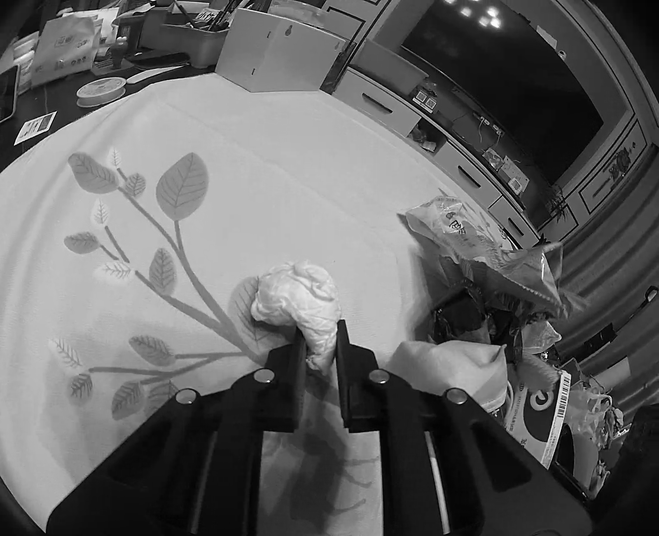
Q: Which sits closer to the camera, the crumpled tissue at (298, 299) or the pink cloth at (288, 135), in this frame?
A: crumpled tissue
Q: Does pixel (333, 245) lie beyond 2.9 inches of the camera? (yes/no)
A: yes
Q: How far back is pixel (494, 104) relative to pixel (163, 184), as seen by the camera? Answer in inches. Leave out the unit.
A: 44.2
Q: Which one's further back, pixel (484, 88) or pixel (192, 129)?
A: pixel (484, 88)
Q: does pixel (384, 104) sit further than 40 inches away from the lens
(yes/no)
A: yes
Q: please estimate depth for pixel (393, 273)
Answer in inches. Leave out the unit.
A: 7.5
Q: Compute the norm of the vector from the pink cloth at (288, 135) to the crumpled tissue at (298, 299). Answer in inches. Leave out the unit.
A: 8.0
